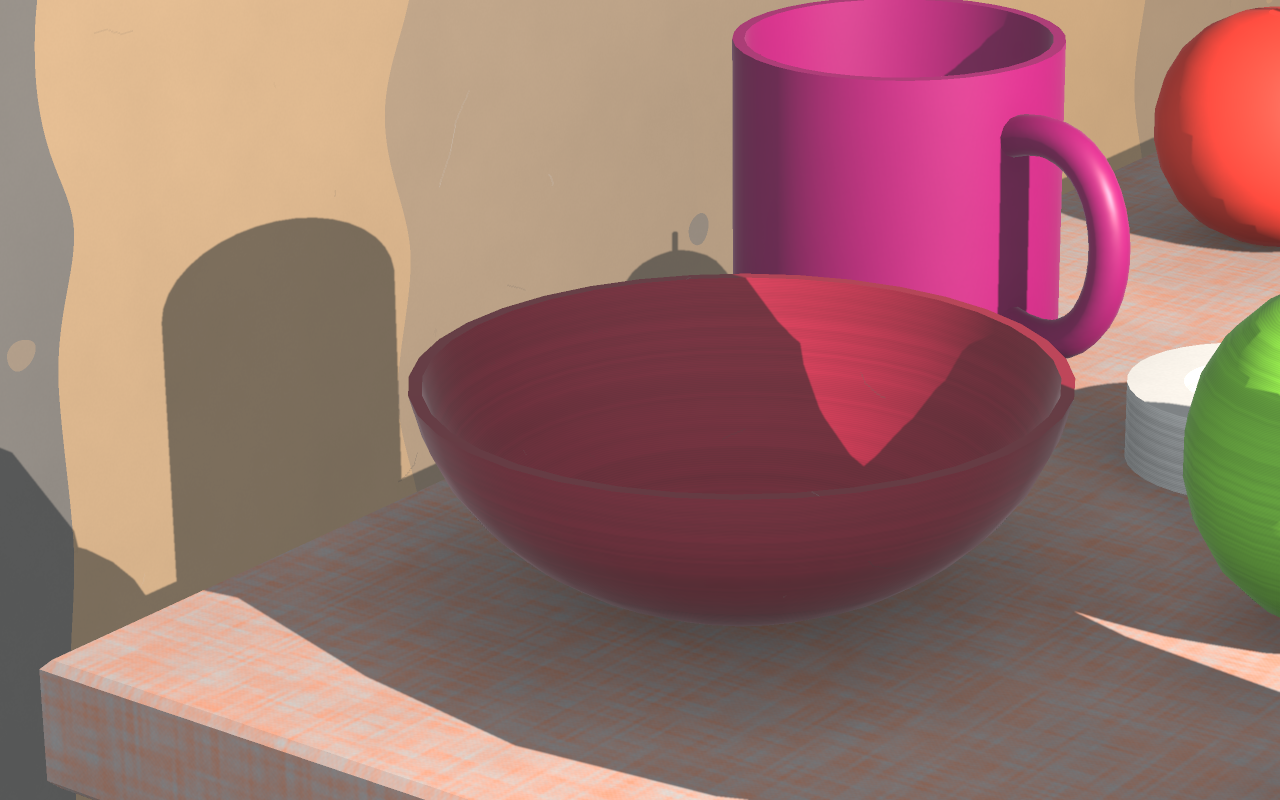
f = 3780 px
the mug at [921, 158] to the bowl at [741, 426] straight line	8 centimeters
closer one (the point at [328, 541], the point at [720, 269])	The point at [328, 541]
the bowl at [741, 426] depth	88 centimeters
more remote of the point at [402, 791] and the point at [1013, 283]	The point at [1013, 283]
